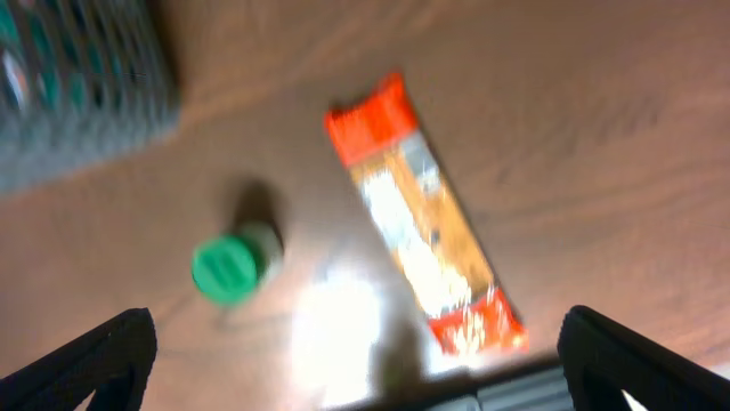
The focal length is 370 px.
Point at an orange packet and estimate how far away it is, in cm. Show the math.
Location: (379, 140)
Endpoints: (363, 102), (483, 348)
Apparent size = sqrt((483 - 363)**2 + (348 - 102)**2) = 274 px
Actual size ~ 29.2 cm
Depth = focal length * actual size / apparent size = 370 * 29.2 / 274 = 39.4 cm
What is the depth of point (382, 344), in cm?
43.1
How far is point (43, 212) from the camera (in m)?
0.45
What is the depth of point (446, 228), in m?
0.38
